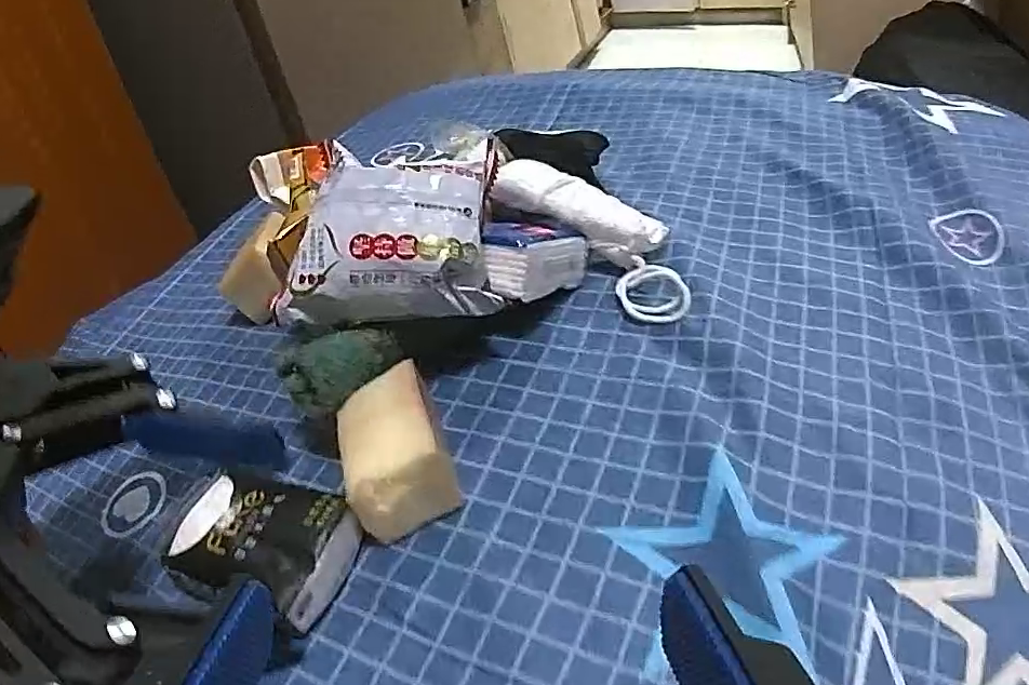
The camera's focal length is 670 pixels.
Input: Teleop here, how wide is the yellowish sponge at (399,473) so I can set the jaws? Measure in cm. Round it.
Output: Something like 3 cm.
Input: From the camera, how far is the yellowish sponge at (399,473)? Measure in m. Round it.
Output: It's about 0.21 m away.
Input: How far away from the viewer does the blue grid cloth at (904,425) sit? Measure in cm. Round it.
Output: 19 cm, roughly.
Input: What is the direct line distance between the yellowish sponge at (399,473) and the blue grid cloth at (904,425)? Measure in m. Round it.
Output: 0.17 m or so.
